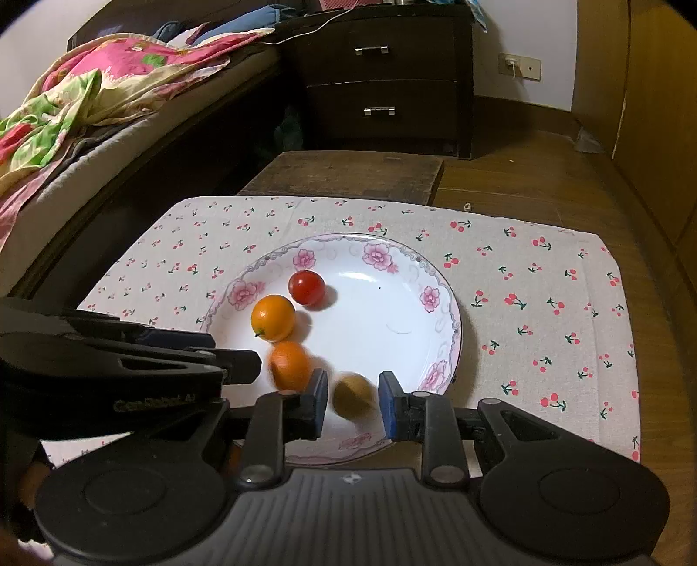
From the cherry-print cloth at 545,301, how far is the smooth orange fruit at 273,317?
Options: 90.9 cm | 188.2 cm | 21.2 cm | 43.9 cm
Answer: 21.2 cm
From the dark drawer chest at 384,79, how far is the white flowered plate at 436,301?
Options: 25.2 cm | 84.1 cm | 46.0 cm
Answer: 84.1 cm
From the blurred tangerine at 289,365, how far is the red tomato at 307,288?
Options: 7.3 cm | 3.5 cm
Answer: 7.3 cm
From the spot at 268,271, how far is the spot at 566,326?
Options: 16.9 cm | 36.3 cm | 24.8 cm | 53.1 cm
Answer: 24.8 cm
From the spot at 301,225, how far is the spot at 190,302?
Options: 29.0 cm | 14.2 cm | 59.5 cm
Answer: 14.2 cm
From the spot at 240,348, how far is the spot at 164,314?
Options: 25.6 cm | 11.7 cm | 17.3 cm
Answer: 11.7 cm
